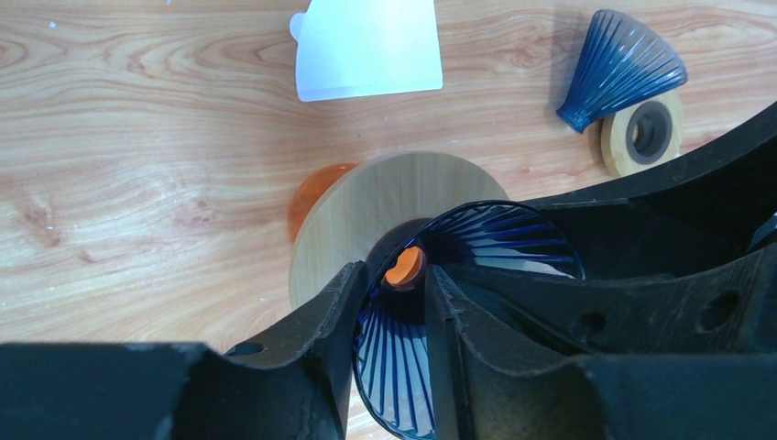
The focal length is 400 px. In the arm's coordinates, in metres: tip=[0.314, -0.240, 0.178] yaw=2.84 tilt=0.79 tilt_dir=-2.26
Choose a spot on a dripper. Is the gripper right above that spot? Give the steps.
Dripper: at (496, 234)
Going straight down, the gripper lands at: (374, 256)
Offset right in the image ≈ 0.040 m
Offset up in the image ≈ 0.012 m
Image right, in the arm's axes = (cos(yaw), sin(yaw)) = (cos(2.84), sin(2.84)) = (-0.955, 0.297)
Image up, in the arm's axes = (-sin(yaw), cos(yaw)) = (-0.297, -0.955)
Move = offset right * image right + offset up * image up = 0.040 * (-0.955, 0.297) + 0.012 * (-0.297, -0.955) = (-0.042, 0.000) m
Goal = tip + move = (0.314, -0.240) + (-0.042, 0.000) = (0.272, -0.240) m
Distance to move = sqrt((-0.042)^2 + 0.000^2) = 0.042 m
Lined up (within 0.02 m)? 0.042 >= 0.02, so no
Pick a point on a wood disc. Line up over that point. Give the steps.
Wood disc: at (404, 196)
Going straight down, the gripper lands at: (374, 256)
Offset right in the image ≈ 0.014 m
Offset up in the image ≈ 0.024 m
Image right, in the arm's axes = (cos(yaw), sin(yaw)) = (cos(2.84), sin(2.84)) = (-0.955, 0.297)
Image up, in the arm's axes = (-sin(yaw), cos(yaw)) = (-0.297, -0.955)
Move = offset right * image right + offset up * image up = 0.014 * (-0.955, 0.297) + 0.024 * (-0.297, -0.955) = (-0.020, -0.019) m
Goal = tip + move = (0.314, -0.240) + (-0.020, -0.019) = (0.294, -0.259) m
Distance to move = sqrt((-0.020)^2 + (-0.019)^2) = 0.028 m
Lined up already (within 0.02 m)? 0.028 >= 0.02, so no
